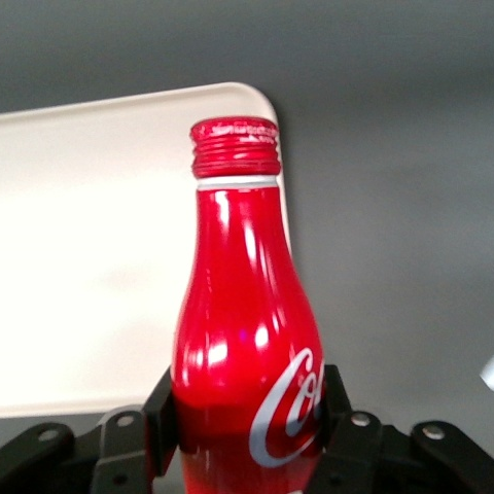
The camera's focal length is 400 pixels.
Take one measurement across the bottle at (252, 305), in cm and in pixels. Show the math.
True size ~ 4.1 cm
Edges: (182, 305), (309, 305)
Size in pixels = 309 - 182 = 127 px
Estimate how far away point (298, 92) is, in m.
0.31
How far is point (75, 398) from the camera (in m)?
0.36
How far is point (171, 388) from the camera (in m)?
0.13
